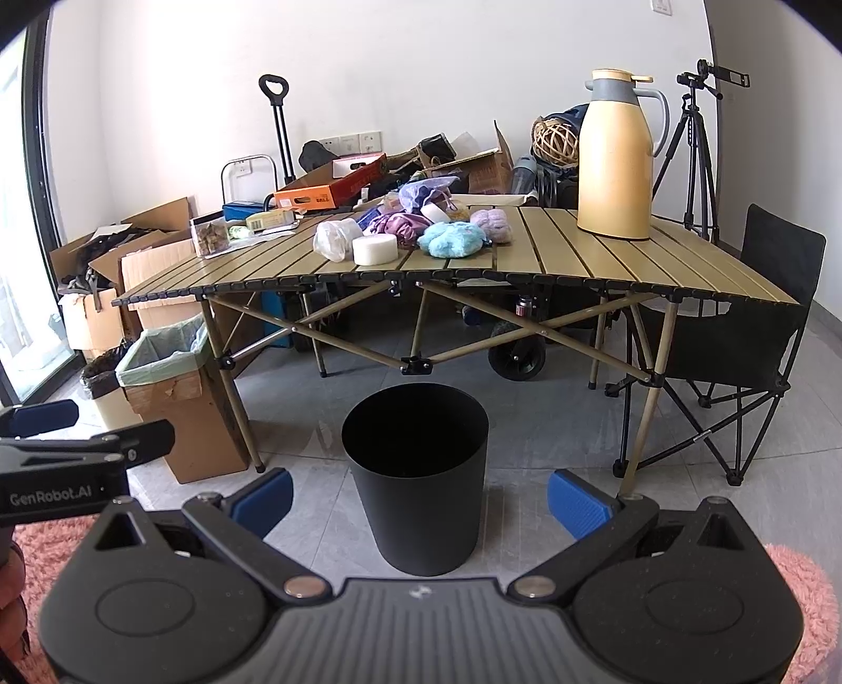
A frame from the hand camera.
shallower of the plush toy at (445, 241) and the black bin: plush toy
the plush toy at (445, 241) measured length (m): 0.089
